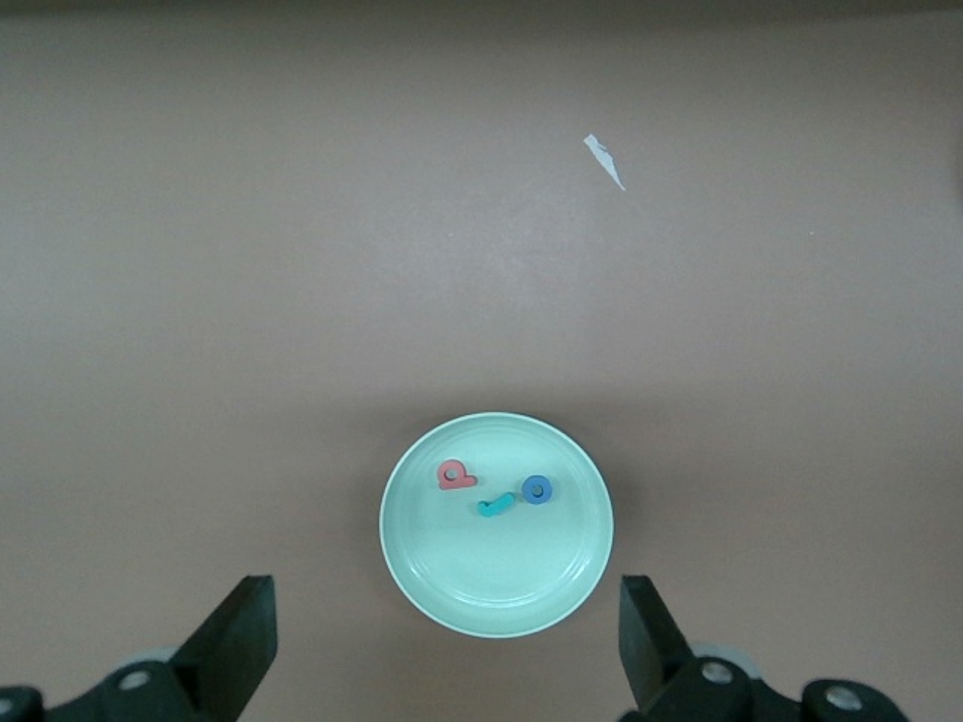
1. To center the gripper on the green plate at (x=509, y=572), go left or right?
It's right for the green plate at (x=509, y=572).
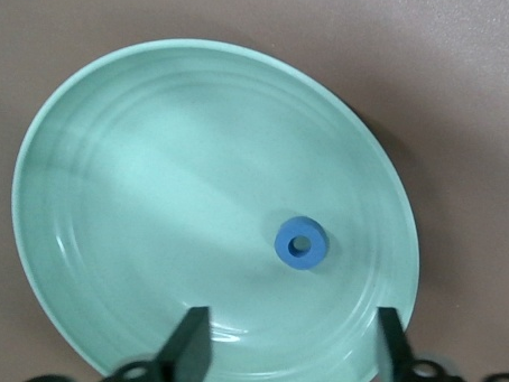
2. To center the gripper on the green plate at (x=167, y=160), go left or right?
It's left for the green plate at (x=167, y=160).
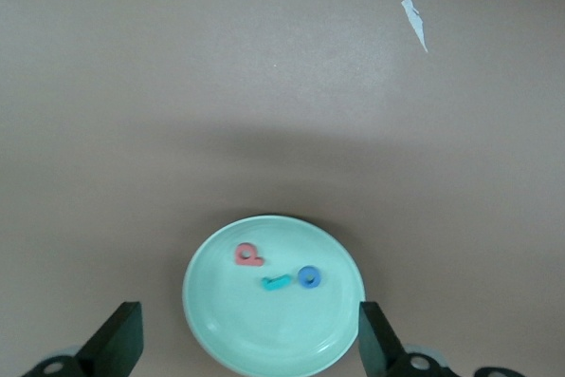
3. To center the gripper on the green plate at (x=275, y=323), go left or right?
It's right for the green plate at (x=275, y=323).
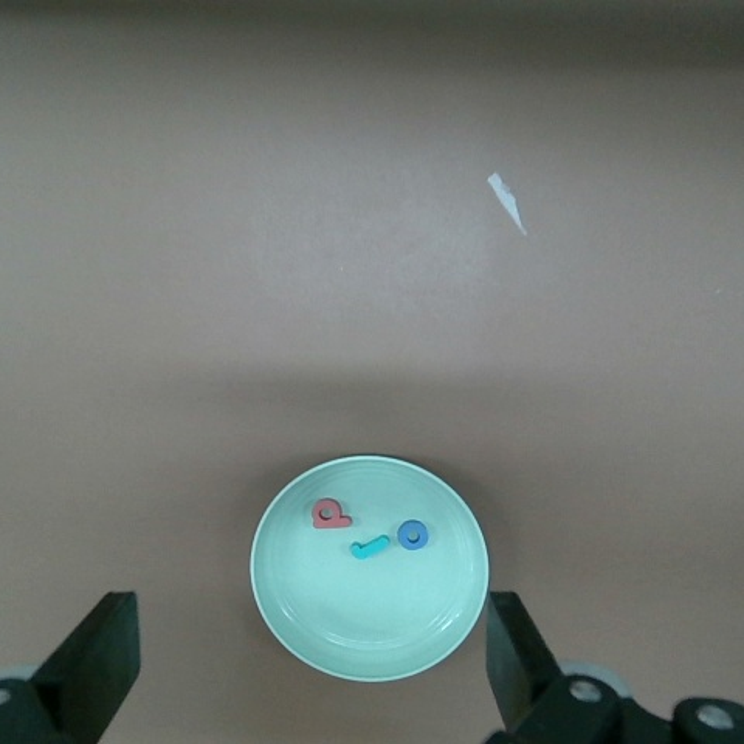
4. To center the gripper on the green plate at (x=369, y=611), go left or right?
It's right for the green plate at (x=369, y=611).
